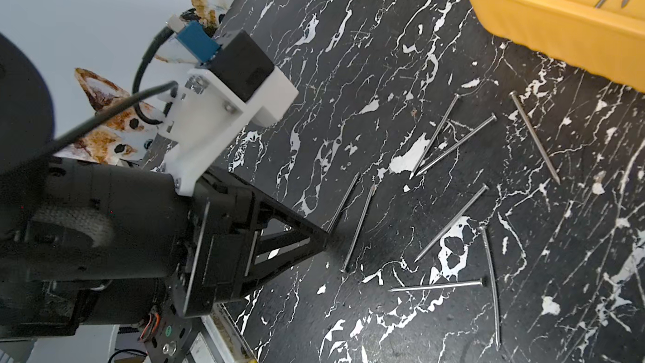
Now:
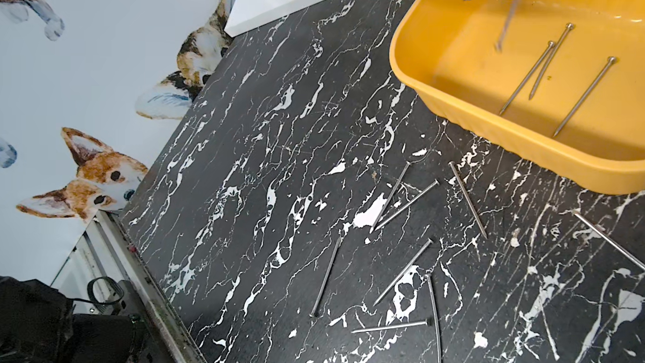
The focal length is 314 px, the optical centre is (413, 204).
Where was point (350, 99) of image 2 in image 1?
[384, 26]
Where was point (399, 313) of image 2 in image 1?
[445, 271]
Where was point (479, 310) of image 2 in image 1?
[549, 270]
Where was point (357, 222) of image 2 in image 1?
[394, 167]
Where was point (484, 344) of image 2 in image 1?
[555, 310]
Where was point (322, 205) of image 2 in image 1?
[352, 149]
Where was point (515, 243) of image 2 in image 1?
[598, 190]
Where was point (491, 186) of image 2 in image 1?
[565, 120]
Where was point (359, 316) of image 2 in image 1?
[397, 273]
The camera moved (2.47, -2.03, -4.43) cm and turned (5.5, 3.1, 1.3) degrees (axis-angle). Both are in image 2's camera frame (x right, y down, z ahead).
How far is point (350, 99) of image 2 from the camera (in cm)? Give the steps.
In image 1: (384, 26)
Lens distortion: small, but non-square pixels can throw off triangulation
Estimated depth ~ 38.6 cm
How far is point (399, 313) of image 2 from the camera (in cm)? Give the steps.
In image 1: (445, 271)
Lens distortion: small, but non-square pixels can throw off triangulation
Estimated depth ~ 26.7 cm
